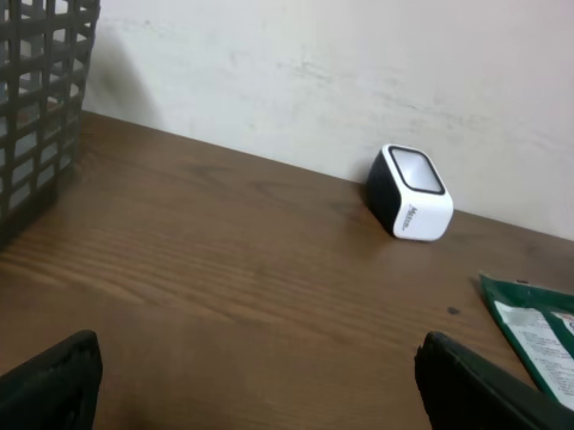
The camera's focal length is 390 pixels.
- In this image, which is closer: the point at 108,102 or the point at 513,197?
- The point at 108,102 is nearer the lens.
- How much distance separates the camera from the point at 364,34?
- It's about 534 mm away.
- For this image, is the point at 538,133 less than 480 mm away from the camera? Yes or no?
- no
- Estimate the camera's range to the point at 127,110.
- Somewhere near 569 mm.
